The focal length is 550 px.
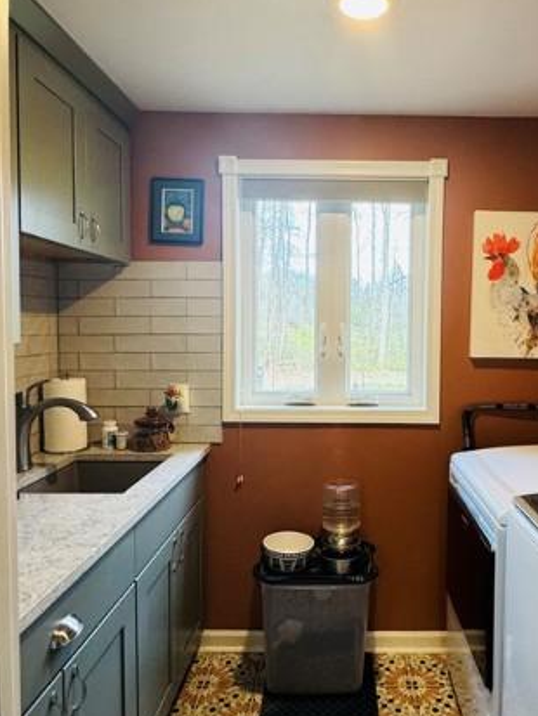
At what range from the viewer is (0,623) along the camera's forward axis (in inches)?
25.8

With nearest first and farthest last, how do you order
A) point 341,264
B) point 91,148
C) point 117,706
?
point 117,706
point 91,148
point 341,264

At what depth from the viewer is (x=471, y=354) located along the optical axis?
221cm

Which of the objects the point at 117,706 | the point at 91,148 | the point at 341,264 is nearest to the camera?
the point at 117,706

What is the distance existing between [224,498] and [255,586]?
0.41 m

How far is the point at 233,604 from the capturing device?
242 cm

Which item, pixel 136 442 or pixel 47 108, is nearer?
pixel 47 108

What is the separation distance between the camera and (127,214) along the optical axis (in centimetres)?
234

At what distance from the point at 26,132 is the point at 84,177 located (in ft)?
1.11

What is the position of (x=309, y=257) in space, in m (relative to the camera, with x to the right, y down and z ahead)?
(0.20, -0.44, 2.38)

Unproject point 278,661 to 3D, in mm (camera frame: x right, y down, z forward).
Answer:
(57, 1151, 2104)

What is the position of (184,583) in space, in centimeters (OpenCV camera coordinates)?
(-29, 84, 211)

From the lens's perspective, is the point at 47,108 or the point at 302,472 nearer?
the point at 47,108

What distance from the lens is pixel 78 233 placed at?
1928mm

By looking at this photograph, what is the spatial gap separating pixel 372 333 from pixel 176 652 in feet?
4.71

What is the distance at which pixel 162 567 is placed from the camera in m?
1.84

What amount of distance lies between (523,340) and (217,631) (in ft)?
5.95

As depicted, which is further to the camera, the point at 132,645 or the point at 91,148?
the point at 91,148

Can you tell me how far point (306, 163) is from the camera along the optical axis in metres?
2.25

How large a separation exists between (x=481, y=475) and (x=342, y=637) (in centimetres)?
84

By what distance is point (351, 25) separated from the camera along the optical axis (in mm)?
1538

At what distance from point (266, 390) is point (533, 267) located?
1.27 meters

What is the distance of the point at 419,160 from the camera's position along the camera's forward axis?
2.20 meters
